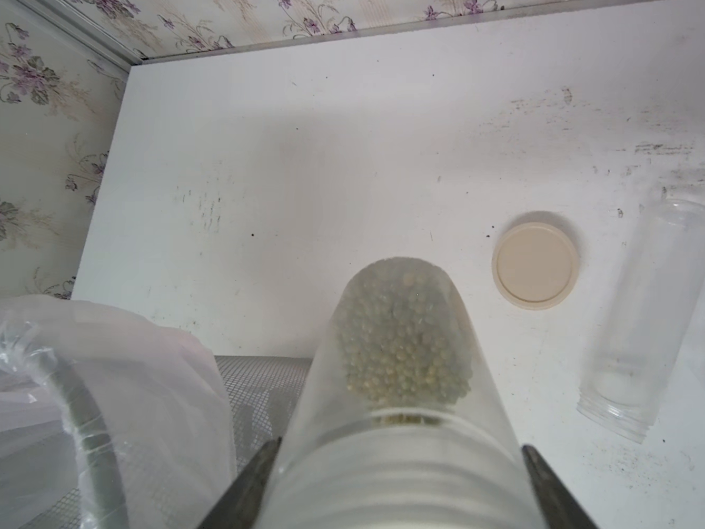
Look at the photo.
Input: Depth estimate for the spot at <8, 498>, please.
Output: 289 mm
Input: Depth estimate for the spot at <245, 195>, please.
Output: 533 mm
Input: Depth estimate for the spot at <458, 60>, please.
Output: 415 mm
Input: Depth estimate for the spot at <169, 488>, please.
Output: 172 mm
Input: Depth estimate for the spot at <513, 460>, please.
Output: 71 mm
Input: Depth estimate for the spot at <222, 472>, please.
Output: 198 mm
